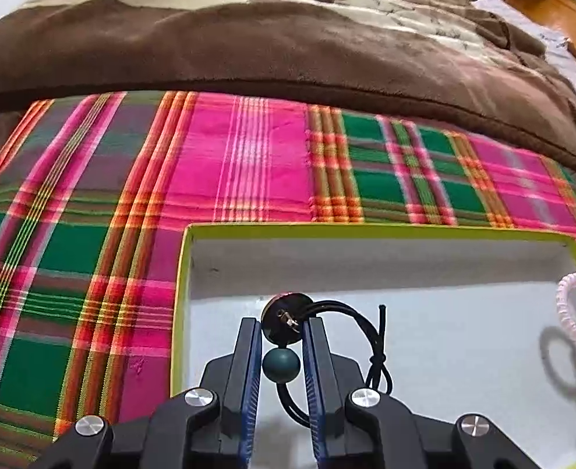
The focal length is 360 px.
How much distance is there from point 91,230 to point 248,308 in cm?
10.5

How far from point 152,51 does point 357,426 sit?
584 millimetres

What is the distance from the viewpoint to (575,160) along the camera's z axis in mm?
658

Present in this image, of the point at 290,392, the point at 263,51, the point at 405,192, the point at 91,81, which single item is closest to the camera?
the point at 290,392

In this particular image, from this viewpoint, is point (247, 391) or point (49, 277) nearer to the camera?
point (247, 391)

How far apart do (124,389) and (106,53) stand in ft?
1.76

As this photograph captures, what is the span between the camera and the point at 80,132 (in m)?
0.24

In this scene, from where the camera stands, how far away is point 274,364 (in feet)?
0.36

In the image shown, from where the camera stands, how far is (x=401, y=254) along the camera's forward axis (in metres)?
0.20

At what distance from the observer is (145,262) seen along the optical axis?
18.3 centimetres

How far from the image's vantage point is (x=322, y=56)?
564mm

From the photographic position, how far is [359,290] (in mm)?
190

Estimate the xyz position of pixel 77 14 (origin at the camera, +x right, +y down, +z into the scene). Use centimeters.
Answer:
(-38.5, -40.3, 48.1)

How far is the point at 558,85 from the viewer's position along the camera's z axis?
784mm

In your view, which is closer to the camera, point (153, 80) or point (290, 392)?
point (290, 392)

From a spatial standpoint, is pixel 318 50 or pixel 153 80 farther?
pixel 318 50

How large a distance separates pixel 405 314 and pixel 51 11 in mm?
748

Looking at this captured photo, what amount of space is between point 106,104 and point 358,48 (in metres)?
0.50

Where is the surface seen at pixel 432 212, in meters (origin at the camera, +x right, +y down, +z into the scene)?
(0.104, -0.016, 0.244)

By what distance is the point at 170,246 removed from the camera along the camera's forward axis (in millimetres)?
192

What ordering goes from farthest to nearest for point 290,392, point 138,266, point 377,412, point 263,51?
point 263,51, point 138,266, point 290,392, point 377,412

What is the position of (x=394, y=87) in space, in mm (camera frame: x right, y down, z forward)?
(189, -260, 577)

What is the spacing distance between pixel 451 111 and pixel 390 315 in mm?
552
